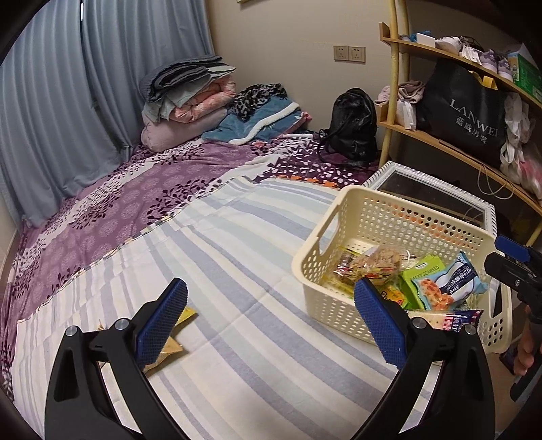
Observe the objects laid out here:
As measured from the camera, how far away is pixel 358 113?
0.716 metres

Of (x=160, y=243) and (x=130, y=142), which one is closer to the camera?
(x=160, y=243)

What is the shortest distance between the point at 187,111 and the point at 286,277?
1150 millimetres

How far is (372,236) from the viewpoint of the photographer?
32.7cm

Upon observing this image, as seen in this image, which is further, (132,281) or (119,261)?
(119,261)

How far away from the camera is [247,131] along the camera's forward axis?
3.508 feet

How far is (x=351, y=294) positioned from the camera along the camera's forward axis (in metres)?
0.274

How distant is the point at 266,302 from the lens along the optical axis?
0.941 feet

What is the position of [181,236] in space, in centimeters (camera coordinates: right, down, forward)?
(-20.6, 3.5, 45.8)

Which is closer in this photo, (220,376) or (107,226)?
(220,376)

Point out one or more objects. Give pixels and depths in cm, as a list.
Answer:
- striped bedsheet (237, 271): 34.0 cm

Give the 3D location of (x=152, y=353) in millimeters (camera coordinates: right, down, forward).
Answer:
(-48, 54, 63)

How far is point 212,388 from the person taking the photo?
0.192 m

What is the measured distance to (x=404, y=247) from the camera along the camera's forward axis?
0.297 meters

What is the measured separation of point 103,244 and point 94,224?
19.8cm

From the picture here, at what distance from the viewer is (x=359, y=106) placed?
708 millimetres

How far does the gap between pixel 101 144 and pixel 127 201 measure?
0.631 meters

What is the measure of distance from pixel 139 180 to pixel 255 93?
2.644ft
